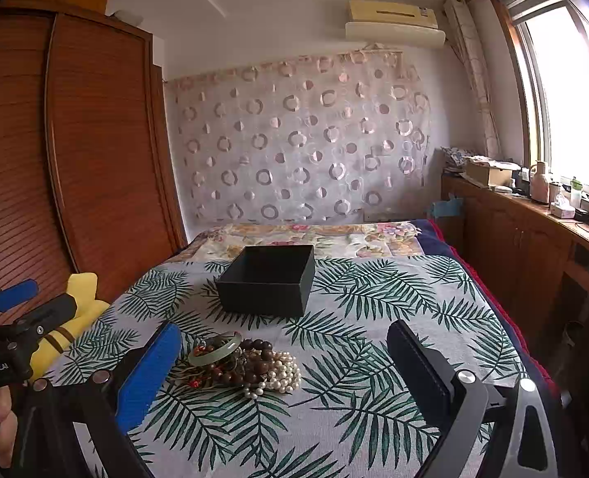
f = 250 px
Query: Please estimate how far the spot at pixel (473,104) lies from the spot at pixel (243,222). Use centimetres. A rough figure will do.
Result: 243
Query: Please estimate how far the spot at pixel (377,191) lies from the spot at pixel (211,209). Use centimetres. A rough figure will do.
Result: 155
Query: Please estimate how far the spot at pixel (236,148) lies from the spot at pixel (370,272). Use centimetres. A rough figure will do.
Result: 201
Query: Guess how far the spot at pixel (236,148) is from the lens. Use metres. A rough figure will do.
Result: 2.13
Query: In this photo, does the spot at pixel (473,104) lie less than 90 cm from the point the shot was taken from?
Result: no
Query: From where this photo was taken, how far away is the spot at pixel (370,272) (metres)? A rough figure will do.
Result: 0.44
